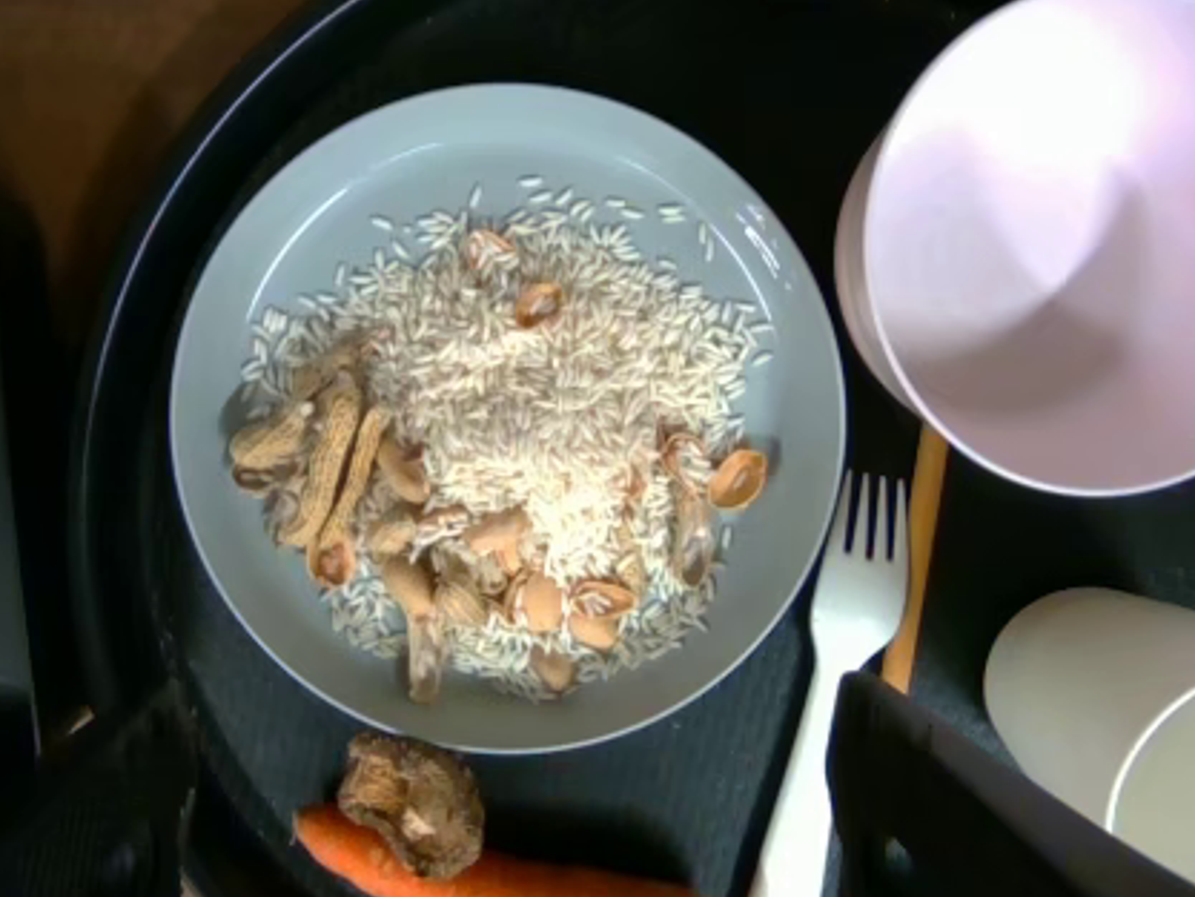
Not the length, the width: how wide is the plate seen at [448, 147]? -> 7.3 in
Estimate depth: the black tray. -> 10.5 in
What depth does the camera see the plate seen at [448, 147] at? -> 10.4 in
